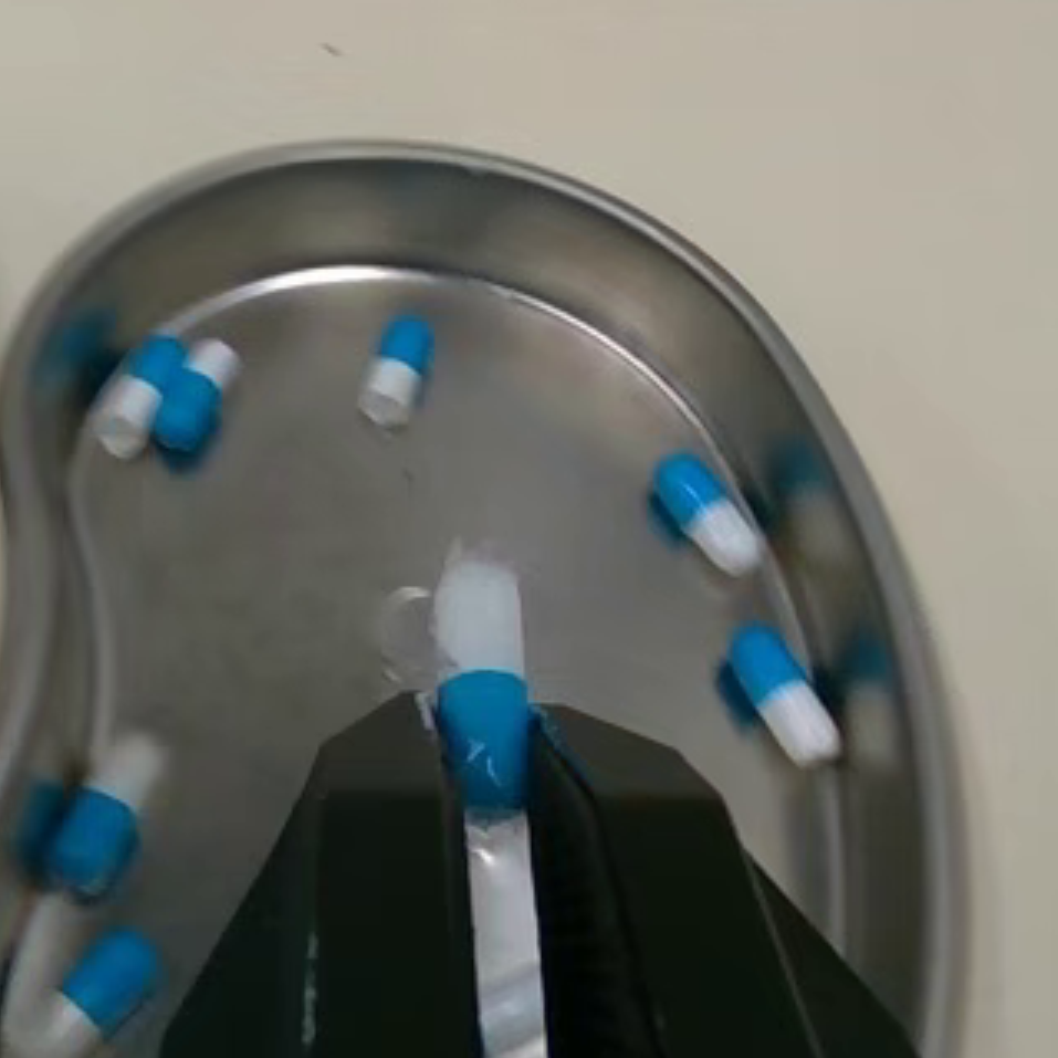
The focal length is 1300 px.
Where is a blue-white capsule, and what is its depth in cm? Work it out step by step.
Position in the image: (774, 688)
Endpoints: (737, 635), (829, 757)
Size in pixels = √((829 − 737)² + (757 − 635)²) = 153 px
Actual size ≈ 2.0 cm
Depth = focal length × actual size ÷ size in pixels = 1300 × 2.0 ÷ 153 = 17.0 cm
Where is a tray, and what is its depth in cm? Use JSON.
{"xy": [217, 608], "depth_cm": 17.9}
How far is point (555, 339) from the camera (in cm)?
20.5
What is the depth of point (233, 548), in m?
0.186
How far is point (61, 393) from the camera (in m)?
0.180
